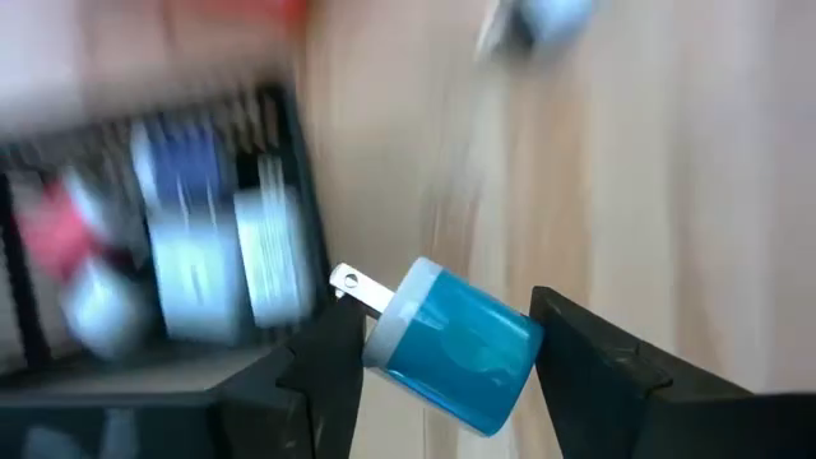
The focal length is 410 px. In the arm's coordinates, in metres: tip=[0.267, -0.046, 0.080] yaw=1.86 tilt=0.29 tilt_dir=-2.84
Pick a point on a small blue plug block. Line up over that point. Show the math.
Small blue plug block: at (449, 347)
Where the gripper would land: (449, 305)
Error right in the picture ≈ -0.002 m
Error up in the picture ≈ -0.003 m
Picture right, in the arm's axes = (cos(yaw), sin(yaw)) = (cos(1.86), sin(1.86)) = (-0.285, 0.958)
Picture up, in the arm's axes = (-sin(yaw), cos(yaw)) = (-0.958, -0.285)
Move = error right · picture right + error up · picture up = -0.002 · (-0.285, 0.958) + (-0.003) · (-0.958, -0.285) = (0.003, -0.001) m
Target = tip + move = (0.267, -0.046) + (0.003, -0.001) = (0.270, -0.047) m
Length of the move = √(0.003² + (-0.001)²) = 0.003 m
Lined up already (within 0.02 m)? 0.003 < 0.02, so yes
